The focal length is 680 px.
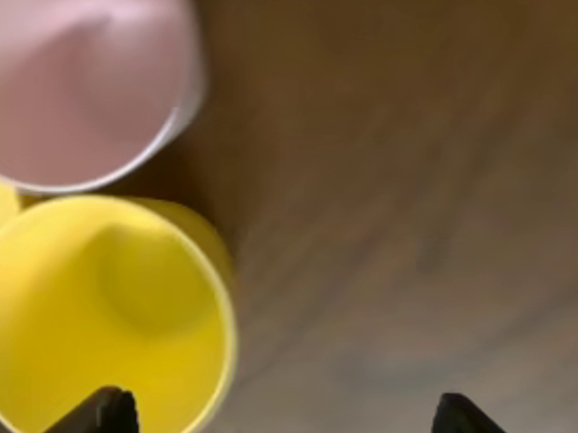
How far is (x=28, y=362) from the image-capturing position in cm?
21.0

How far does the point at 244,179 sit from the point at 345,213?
0.134 ft

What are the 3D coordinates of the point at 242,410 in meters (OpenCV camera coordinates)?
(-0.019, 0.077, 0.274)

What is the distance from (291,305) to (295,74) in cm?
8.9

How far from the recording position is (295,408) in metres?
0.273

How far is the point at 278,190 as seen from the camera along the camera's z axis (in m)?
0.264

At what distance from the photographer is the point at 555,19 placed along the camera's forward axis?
0.830 feet

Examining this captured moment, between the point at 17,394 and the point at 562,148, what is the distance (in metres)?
0.207

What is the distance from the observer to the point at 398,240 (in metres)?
0.264

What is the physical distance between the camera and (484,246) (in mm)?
263

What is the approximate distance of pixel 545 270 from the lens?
263 mm

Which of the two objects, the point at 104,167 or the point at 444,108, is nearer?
the point at 104,167

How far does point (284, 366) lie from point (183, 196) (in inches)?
3.07

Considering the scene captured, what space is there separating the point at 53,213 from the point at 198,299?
3.52 inches

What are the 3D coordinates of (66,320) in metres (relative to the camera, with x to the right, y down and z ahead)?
(-0.078, 0.036, 0.239)

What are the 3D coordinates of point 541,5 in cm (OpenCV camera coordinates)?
(9.4, -7.9, 25.3)

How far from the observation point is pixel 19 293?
0.693ft

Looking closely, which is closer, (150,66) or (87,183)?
(87,183)

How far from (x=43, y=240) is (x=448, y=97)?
0.154 metres

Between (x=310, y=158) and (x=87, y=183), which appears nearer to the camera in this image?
(x=87, y=183)

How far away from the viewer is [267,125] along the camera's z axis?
0.261 meters
